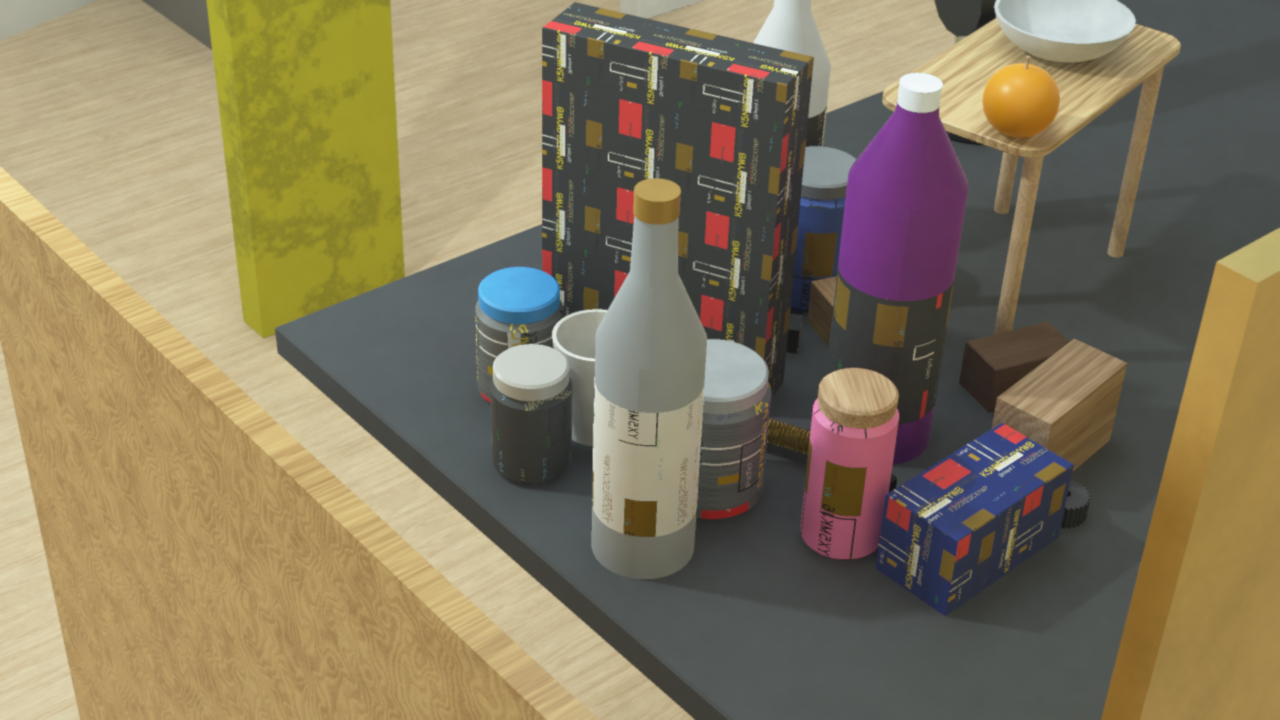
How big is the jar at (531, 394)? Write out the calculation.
True size ≈ 10.6 cm
Edges: (531, 344), (531, 483)
Apparent size = 483 − 344 = 139 px
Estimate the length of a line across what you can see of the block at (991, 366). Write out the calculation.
True size ≈ 8.2 cm
Edges: (966, 389), (1037, 324)
Apparent size = √((1037 − 966)² + (389 − 324)²) = 96 px
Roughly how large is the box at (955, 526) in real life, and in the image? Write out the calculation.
True size ≈ 15.3 cm
Edges: (886, 575), (1058, 456)
Apparent size = √((1058 − 886)² + (575 − 456)²) = 209 px
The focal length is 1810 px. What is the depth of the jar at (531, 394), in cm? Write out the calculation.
Distance from the camera = focal length × true size / apparent size = 1810 × 10.6 / 139 = 138.0 cm
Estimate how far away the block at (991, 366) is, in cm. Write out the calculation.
Distance from the camera = focal length × true size / apparent size = 1810 × 8.2 / 96 = 154.6 cm
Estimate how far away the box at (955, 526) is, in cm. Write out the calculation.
Distance from the camera = focal length × true size / apparent size = 1810 × 15.3 / 209 = 132.5 cm
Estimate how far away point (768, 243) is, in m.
1.378
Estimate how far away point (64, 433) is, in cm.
135.0
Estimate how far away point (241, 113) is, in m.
2.608
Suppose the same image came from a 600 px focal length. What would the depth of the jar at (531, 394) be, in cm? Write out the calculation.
Distance from the camera = focal length × true size / apparent size = 600 × 10.6 / 139 = 45.8 cm
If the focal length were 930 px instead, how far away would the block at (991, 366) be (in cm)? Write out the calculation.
Distance from the camera = focal length × true size / apparent size = 930 × 8.2 / 96 = 79.4 cm
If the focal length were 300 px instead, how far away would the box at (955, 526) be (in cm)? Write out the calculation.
Distance from the camera = focal length × true size / apparent size = 300 × 15.3 / 209 = 22.0 cm
